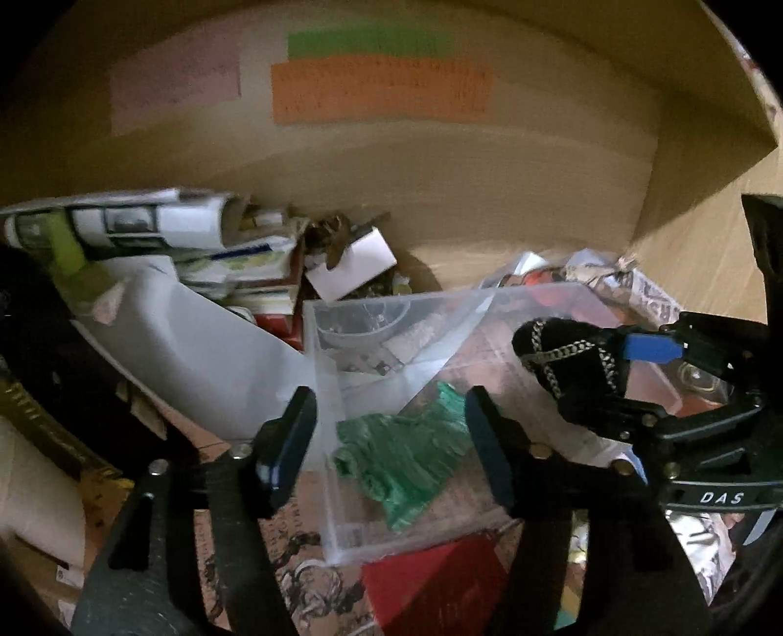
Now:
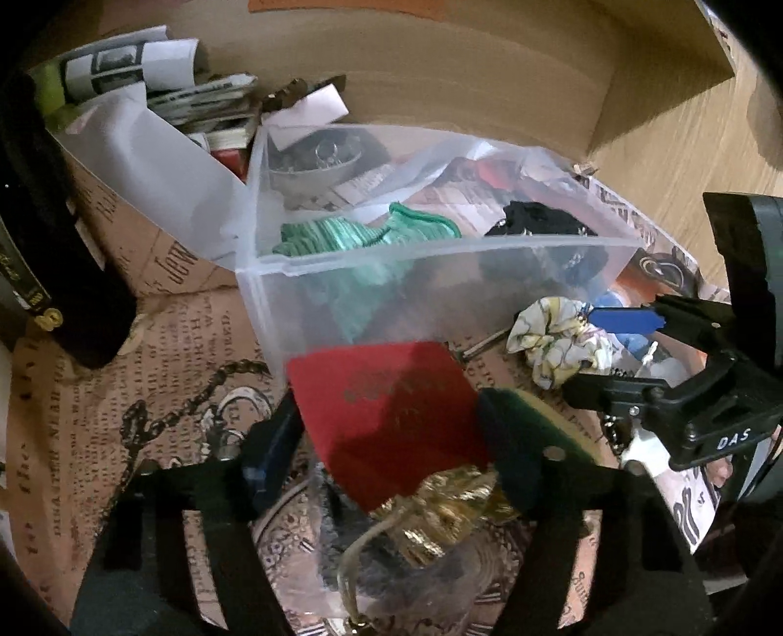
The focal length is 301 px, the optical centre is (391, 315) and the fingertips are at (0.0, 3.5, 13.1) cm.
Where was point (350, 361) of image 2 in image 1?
[406, 566]
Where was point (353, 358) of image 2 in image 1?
[409, 563]
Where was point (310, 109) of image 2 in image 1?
[357, 262]
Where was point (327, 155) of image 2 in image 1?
[377, 312]
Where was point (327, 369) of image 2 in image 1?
[389, 574]
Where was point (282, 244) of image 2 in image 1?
[340, 446]
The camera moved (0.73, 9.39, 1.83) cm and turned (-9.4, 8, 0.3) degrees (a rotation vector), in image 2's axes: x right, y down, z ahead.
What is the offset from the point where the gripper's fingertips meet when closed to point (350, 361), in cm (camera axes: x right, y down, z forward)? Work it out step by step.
In image 1: (406, 566)
Lens distortion: too large to triangulate
Depth ≈ 11.9 cm
Right of the camera = (x − centre x) × depth / focal length = (350 − 391) × 11.9 / 301 = -1.6 cm
Down from the camera = (y − centre y) × depth / focal length = (361 − 315) × 11.9 / 301 = 1.8 cm
Offset = (right, down, depth) − fingertips = (-1.6, 1.8, 11.9) − (0.0, 3.5, 13.1) = (-1.6, -1.7, -1.2) cm
Would the fingertips close on that exact spot? no
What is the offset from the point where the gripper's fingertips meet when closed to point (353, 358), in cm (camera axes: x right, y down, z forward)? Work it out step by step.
In image 1: (409, 563)
Lens distortion: too large to triangulate
Depth ≈ 12.1 cm
Right of the camera = (x − centre x) × depth / focal length = (353 − 391) × 12.1 / 301 = -1.5 cm
Down from the camera = (y − centre y) × depth / focal length = (358 − 315) × 12.1 / 301 = 1.7 cm
Offset = (right, down, depth) − fingertips = (-1.5, 1.7, 12.1) − (0.0, 3.5, 13.1) = (-1.5, -1.8, -1.0) cm
Would the fingertips close on that exact spot? no
